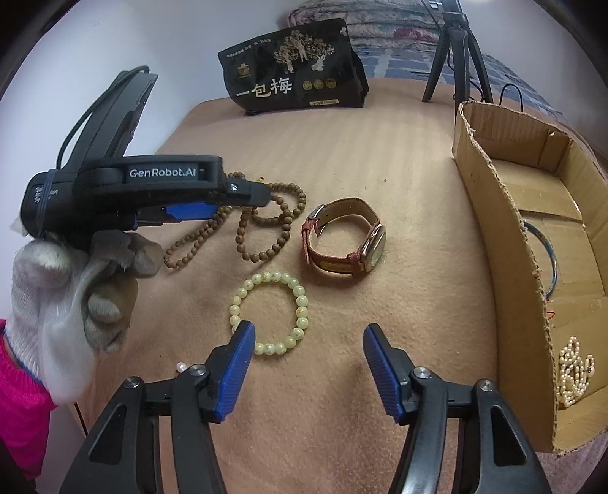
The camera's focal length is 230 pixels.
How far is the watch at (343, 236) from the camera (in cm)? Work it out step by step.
True span: about 5.6 cm
Opposite edges: (302, 240), (386, 233)
Span in pixels = sqrt((386 - 302)^2 + (240 - 233)^2) = 84 px
Distance from the camera = focal length * true span / span in pixels = 230 * 5.6 / 84 = 15.3 cm
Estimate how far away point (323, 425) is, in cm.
11.3
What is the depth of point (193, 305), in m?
0.180
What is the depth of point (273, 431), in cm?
11.8
